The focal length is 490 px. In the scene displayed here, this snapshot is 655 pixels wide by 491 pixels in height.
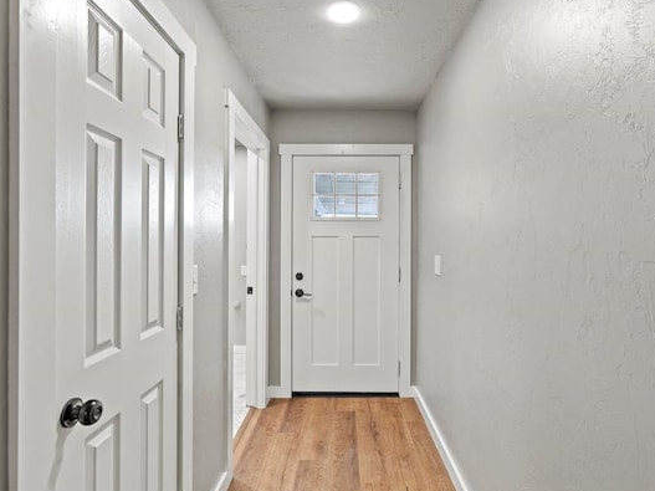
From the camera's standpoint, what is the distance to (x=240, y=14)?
7.45 ft

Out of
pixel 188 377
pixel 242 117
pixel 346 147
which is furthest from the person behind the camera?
pixel 346 147

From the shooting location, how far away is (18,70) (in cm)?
91

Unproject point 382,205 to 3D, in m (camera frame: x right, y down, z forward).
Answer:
(0.44, -0.32, 3.91)

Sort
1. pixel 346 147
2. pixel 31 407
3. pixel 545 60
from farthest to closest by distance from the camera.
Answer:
pixel 346 147
pixel 545 60
pixel 31 407

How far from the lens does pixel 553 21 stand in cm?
135

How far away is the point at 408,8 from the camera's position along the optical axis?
2.20m

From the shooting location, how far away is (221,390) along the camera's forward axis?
2.40 m

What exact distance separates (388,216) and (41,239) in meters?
3.10

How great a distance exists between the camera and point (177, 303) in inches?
70.9

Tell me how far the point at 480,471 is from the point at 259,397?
2.01m

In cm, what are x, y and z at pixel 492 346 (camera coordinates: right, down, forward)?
(66, 40, 191)

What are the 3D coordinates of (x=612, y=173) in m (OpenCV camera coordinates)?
(0.62, -0.16, 1.04)

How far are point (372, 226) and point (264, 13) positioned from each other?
6.51ft

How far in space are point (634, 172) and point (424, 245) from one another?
2.58 meters

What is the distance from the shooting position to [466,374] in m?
2.32

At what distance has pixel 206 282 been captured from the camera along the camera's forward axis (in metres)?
2.14

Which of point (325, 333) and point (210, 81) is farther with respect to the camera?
point (325, 333)

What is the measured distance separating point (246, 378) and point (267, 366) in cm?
20

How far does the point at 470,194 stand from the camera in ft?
7.48

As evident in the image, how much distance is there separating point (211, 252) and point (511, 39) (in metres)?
1.49

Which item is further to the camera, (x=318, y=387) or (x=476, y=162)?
(x=318, y=387)

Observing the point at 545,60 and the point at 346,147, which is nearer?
the point at 545,60
